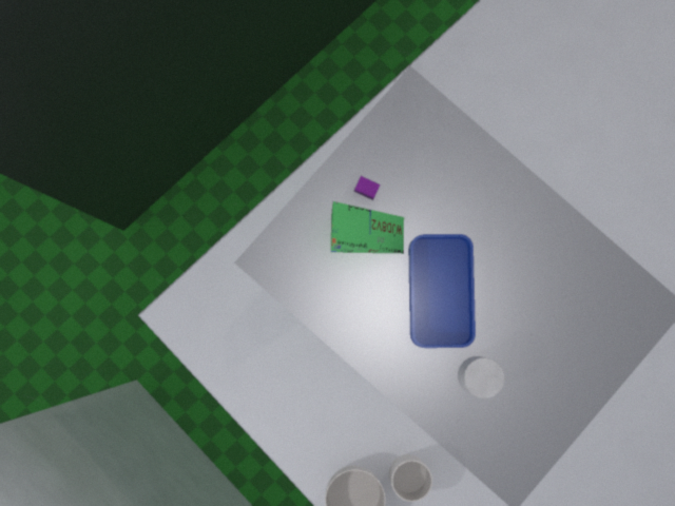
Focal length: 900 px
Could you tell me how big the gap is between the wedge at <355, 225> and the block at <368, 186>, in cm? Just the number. 2.1
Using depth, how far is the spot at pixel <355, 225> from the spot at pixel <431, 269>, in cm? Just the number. 14.8
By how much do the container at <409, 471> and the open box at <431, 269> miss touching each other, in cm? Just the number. 13.7
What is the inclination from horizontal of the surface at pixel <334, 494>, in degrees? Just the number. 0
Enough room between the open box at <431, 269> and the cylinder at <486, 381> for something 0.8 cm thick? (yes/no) yes
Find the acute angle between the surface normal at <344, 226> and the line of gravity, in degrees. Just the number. 56
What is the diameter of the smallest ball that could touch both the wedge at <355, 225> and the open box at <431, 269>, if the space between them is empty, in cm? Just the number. 0.6
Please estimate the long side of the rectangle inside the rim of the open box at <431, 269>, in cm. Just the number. 13.7
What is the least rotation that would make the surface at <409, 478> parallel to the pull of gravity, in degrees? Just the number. 90
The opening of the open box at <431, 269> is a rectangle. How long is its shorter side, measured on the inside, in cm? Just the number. 7.3
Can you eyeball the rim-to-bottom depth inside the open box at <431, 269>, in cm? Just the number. 2.5
